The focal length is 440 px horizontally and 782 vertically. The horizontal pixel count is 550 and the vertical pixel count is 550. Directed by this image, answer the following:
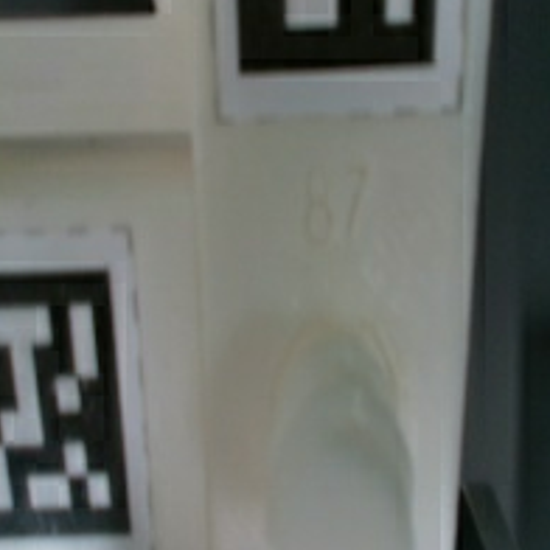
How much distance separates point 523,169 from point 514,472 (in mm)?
65

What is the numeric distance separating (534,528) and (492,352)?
0.156 feet

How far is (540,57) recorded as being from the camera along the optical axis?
0.14 meters

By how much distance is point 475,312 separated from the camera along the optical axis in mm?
154

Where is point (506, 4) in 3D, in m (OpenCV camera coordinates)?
(0.072, -0.047, 0.136)

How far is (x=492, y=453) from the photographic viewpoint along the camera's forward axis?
0.16 metres

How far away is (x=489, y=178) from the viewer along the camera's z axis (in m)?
0.15

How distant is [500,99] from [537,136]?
0.01m

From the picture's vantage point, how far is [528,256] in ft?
0.49

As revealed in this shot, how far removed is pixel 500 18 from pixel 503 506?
0.10 meters

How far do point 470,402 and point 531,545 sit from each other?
45 millimetres

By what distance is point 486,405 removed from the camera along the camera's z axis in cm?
16.0

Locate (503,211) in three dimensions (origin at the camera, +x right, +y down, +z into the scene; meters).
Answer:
(0.077, -0.012, 0.148)

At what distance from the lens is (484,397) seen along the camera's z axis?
0.16 metres

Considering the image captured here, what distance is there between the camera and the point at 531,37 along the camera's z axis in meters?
0.14

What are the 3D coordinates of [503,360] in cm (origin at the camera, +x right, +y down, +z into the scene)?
(8.2, 1.7, 15.7)

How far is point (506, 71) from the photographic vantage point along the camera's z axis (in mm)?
140

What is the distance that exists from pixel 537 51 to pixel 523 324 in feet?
0.17
